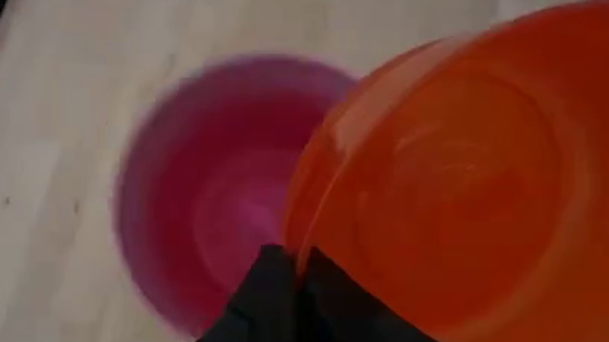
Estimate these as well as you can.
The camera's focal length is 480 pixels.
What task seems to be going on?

Moving or stacking bowls

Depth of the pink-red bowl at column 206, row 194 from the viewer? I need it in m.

approximately 0.291 meters

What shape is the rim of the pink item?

Round

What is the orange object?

A bowl or cup

